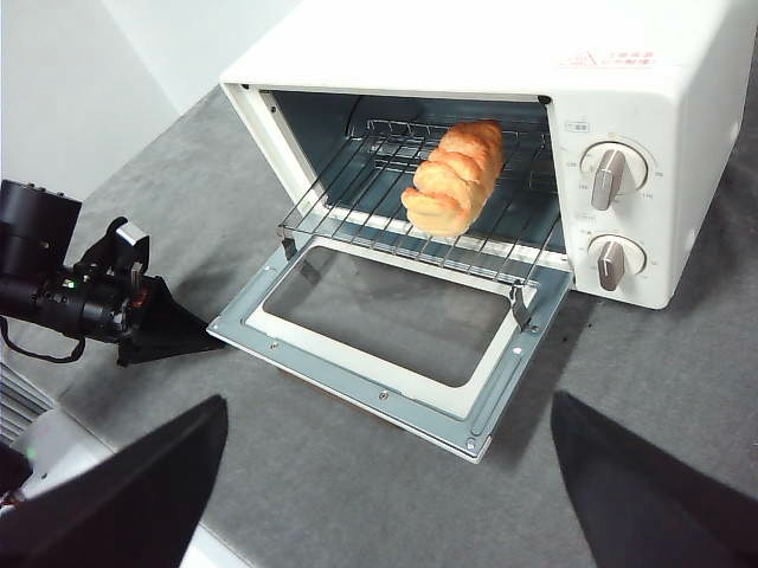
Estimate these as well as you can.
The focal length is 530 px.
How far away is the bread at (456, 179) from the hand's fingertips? 29.8 cm.
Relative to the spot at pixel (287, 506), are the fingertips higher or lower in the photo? Higher.
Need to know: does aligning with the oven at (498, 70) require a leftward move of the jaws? No.
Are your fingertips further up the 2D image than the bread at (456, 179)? No.
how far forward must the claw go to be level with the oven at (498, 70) 23.8 cm.
